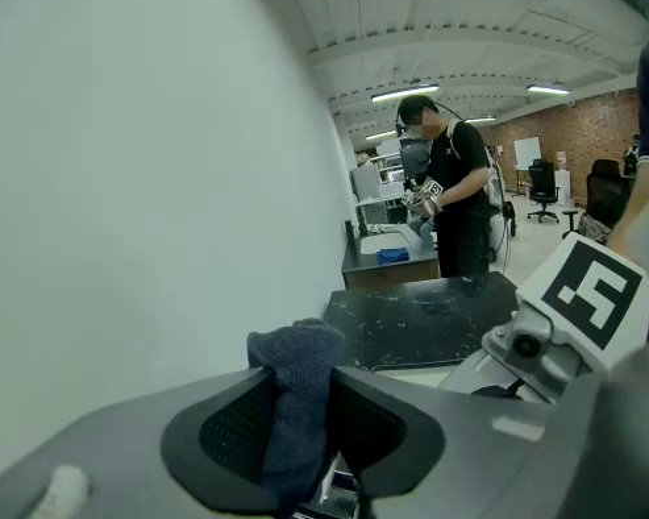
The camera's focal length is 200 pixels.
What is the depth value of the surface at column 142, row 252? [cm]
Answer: 11.9 cm
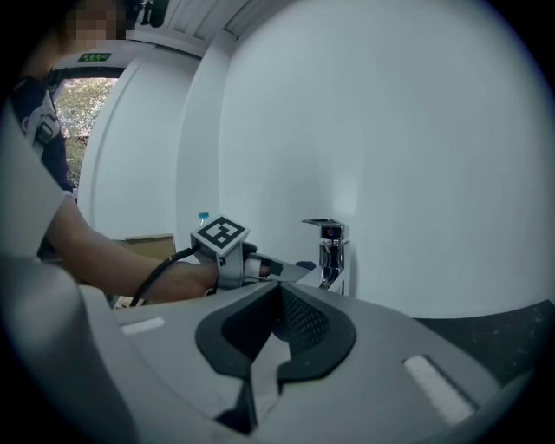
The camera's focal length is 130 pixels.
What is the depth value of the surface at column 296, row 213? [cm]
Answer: 31.9 cm
